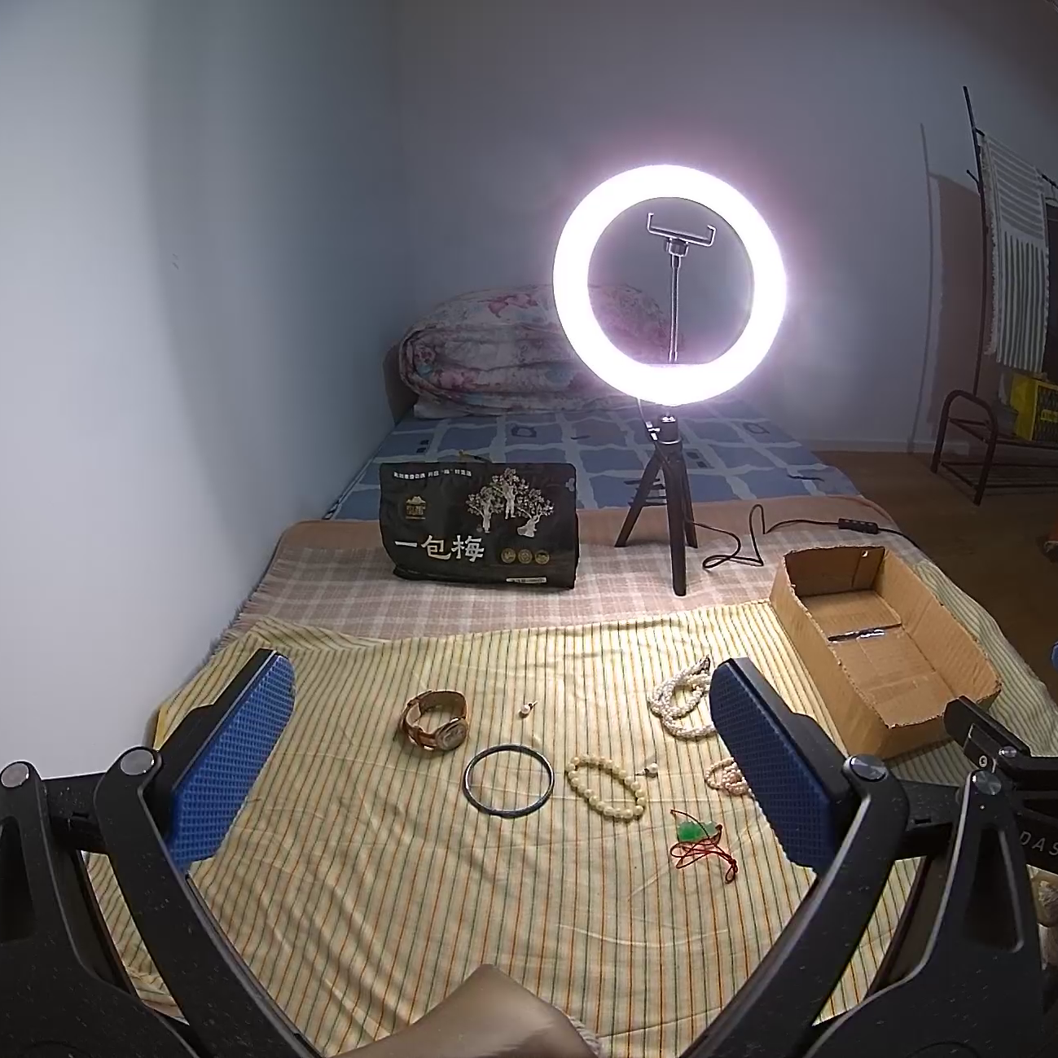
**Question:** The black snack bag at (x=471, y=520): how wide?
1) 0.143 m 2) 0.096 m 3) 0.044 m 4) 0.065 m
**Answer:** 1

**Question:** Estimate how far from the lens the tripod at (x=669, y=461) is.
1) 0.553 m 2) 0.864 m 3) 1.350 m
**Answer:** 1

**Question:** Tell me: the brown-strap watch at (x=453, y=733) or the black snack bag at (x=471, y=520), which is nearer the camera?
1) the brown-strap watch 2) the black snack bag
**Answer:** 1

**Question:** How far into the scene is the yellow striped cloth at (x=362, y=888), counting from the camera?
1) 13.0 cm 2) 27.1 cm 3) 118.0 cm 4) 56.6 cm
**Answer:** 2

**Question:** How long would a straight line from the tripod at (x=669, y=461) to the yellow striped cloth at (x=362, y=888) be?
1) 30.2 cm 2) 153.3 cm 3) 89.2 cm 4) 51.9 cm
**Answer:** 4

